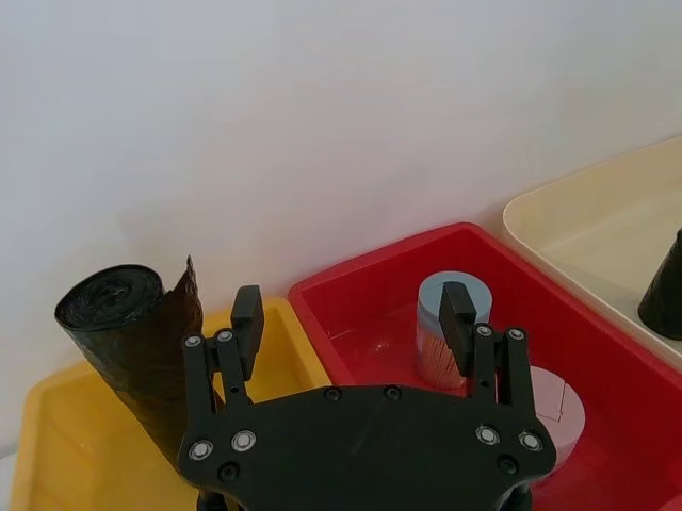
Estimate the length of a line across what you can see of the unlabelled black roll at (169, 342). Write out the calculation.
Physical size: about 5.5 cm
Endpoints: (112, 389), (202, 317)
Apparent size = sqrt((202 - 112)^2 + (389 - 317)^2) = 115 px
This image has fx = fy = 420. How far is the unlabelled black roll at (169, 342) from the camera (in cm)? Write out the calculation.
Depth = focal length * physical size / apparent size = 420 * 5.5 / 115 = 20.1 cm
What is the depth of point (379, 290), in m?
0.373
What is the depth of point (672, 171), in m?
0.487
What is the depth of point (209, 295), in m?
0.319
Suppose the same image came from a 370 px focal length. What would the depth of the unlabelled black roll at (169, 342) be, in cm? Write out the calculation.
Depth = focal length * physical size / apparent size = 370 * 5.5 / 115 = 17.7 cm
